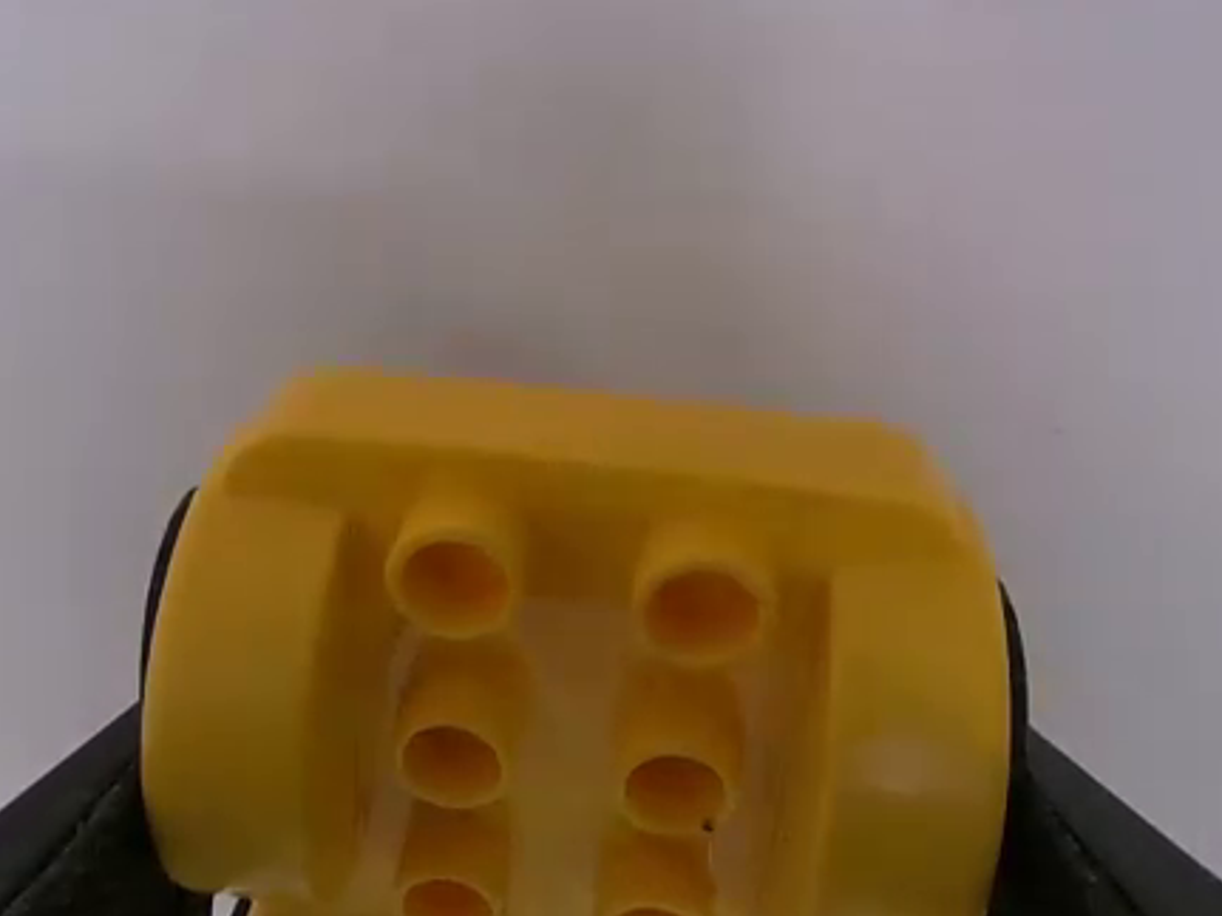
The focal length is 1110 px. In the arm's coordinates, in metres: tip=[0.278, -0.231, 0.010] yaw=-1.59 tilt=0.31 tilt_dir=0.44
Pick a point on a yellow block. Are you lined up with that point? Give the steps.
Yellow block: pixel (574, 648)
Spot straight below the gripper: (548, 744)
Gap right in the image: about 0.004 m
Gap up in the image: about 0.018 m
Image right, in the arm's axes = (cos(yaw), sin(yaw)) = (cos(-1.59), sin(-1.59)) = (-0.019, -1.000)
Image up, in the arm's axes = (-sin(yaw), cos(yaw)) = (1.000, -0.019)
Move = gap right * image right + gap up * image up = 0.004 * (-0.019, -1.000) + 0.018 * (1.000, -0.019) = (0.018, -0.004) m
New position = tip + move = (0.278, -0.231) + (0.018, -0.004) = (0.296, -0.235) m
Length of the move = sqrt(0.018^2 + (-0.004)^2) = 0.018 m
Lined up (within 0.02 m)? 0.018 < 0.02, so yes
